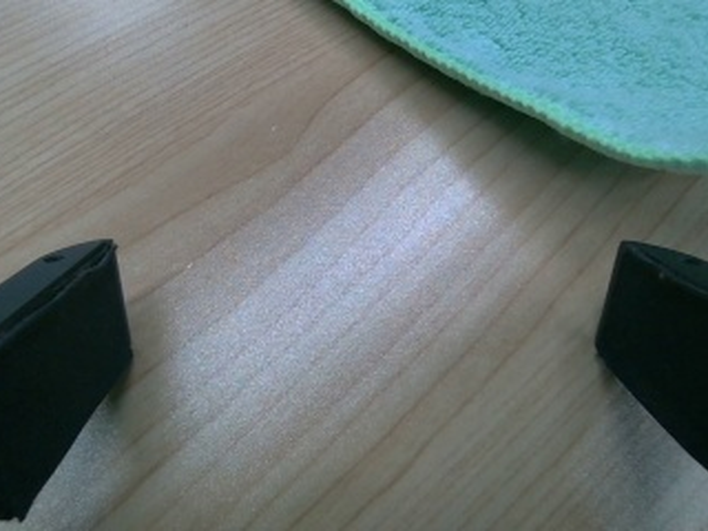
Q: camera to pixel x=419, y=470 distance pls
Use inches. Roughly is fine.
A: Approximately 3 in
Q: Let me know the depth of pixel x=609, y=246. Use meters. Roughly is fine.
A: Approximately 0.11 m
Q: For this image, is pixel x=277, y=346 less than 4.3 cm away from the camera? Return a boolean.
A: False
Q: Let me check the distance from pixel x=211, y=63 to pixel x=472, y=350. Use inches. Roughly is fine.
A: Approximately 4 in
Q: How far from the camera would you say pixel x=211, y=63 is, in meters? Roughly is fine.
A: Approximately 0.12 m
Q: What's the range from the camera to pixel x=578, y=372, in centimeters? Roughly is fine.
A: Approximately 10 cm
